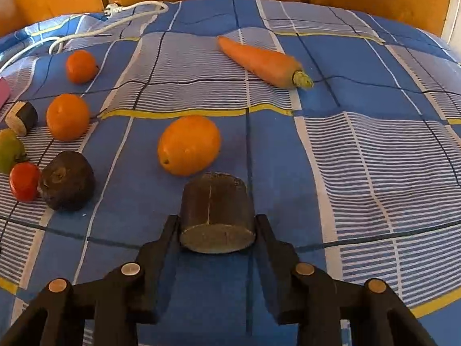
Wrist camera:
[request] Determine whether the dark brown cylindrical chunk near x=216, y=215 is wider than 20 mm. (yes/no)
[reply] yes
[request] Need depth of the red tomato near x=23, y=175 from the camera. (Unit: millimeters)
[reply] I'd say 136 mm.
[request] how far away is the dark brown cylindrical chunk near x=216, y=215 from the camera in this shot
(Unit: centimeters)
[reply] It's roughly 9.9 cm from the lens.
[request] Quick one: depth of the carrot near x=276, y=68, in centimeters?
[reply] Roughly 19.2 cm.
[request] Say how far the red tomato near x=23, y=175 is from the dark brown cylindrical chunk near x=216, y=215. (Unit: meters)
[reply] My estimate is 0.142 m.
